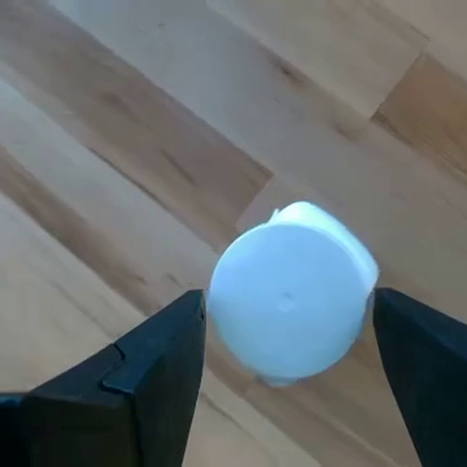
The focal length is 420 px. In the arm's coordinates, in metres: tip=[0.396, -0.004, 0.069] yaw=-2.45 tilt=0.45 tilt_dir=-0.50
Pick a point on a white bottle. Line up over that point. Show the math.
White bottle: at (295, 273)
Spot straight below the gripper: (297, 305)
Gap right in the picture ≈ 0.001 m
Gap up in the picture ≈ 0.009 m
Picture right, in the arm's axes = (cos(yaw), sin(yaw)) = (cos(-2.45), sin(-2.45)) = (-0.770, -0.638)
Picture up, in the arm's axes = (-sin(yaw), cos(yaw)) = (0.638, -0.770)
Move = gap right × picture right + gap up × picture up = 0.001 × (-0.770, -0.638) + 0.009 × (0.638, -0.770) = (0.005, -0.008) m
Goal = tip + move = (0.396, -0.004) + (0.005, -0.008) = (0.401, -0.012) m
Length of the move = √(0.005² + (-0.008)²) = 0.009 m
Lined up before moving (within 0.02 m)? 0.009 < 0.02, so yes
